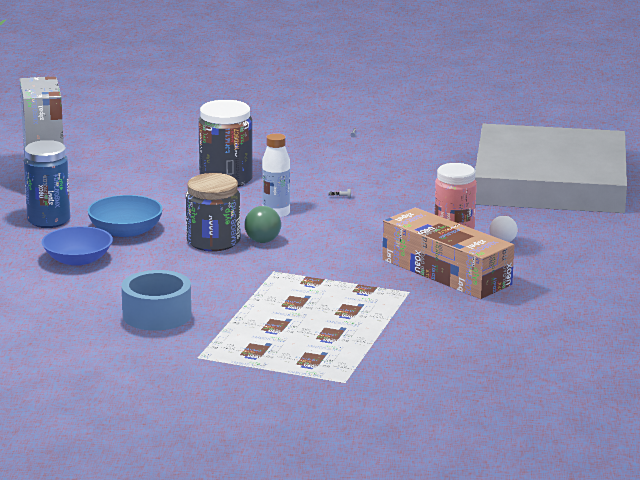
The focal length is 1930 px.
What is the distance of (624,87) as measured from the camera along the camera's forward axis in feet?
11.911

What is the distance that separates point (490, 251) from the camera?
9.097 feet

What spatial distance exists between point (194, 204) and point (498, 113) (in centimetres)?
80.5

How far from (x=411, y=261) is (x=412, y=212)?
0.086 meters

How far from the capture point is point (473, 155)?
10.831 ft

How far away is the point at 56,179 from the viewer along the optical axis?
9.741 ft

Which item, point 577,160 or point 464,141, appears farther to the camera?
point 464,141

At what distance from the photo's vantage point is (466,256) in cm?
277.3

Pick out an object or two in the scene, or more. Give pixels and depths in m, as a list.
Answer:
- ball [503,228]: 2.935 m
- bowl [125,214]: 3.029 m

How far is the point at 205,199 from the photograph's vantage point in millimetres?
2891

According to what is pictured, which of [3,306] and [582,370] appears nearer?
[582,370]

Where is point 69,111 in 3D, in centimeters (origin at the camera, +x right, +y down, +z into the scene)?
(-45.2, -23.2, 348.7)

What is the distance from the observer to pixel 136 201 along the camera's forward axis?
3.032 meters

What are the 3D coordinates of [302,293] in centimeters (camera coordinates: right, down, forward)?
(-2.5, 7.7, 279.1)

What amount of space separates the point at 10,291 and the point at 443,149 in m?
0.881

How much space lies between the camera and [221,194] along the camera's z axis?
2.888 metres

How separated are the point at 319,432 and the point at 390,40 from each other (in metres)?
1.603

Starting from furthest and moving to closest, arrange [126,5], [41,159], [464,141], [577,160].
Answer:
[126,5] → [464,141] → [577,160] → [41,159]
